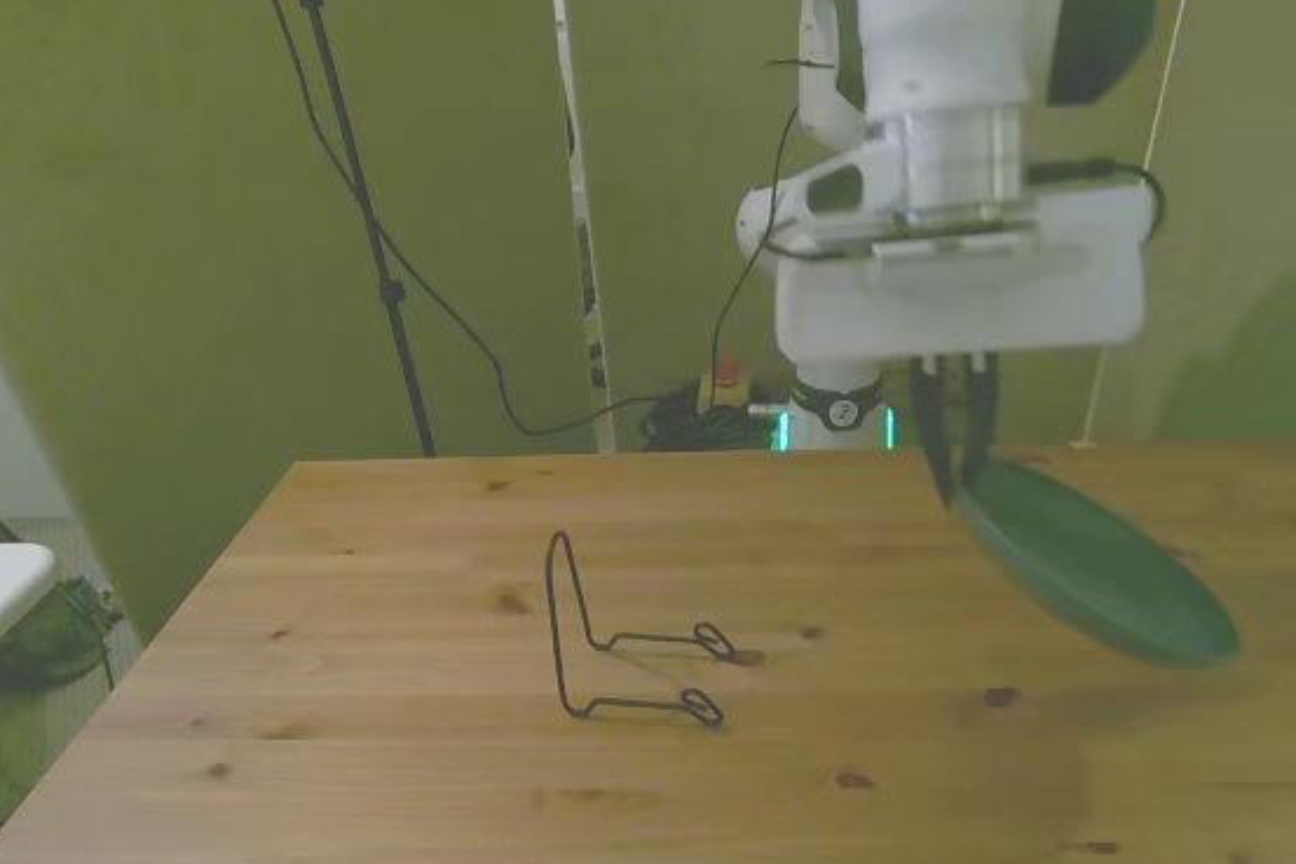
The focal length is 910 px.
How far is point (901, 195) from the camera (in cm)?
46.7
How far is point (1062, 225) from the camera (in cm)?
47.2
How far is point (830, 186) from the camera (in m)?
0.482
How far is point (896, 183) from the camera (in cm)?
46.6
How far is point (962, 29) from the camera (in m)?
0.432
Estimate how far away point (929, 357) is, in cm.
52.7
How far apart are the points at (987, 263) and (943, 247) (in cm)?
3.0
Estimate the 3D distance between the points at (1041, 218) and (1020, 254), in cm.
2.0
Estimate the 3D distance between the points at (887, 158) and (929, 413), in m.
0.145
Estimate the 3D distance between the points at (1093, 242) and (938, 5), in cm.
14.1
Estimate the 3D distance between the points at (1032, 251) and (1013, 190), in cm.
3.6
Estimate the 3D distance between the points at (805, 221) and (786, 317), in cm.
5.5
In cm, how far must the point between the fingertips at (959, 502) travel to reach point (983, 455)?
3.7
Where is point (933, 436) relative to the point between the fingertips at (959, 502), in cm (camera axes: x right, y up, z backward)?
-2.1, 3.8, 2.1
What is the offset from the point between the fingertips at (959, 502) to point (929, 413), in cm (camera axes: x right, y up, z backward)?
-2.5, 5.2, 2.6
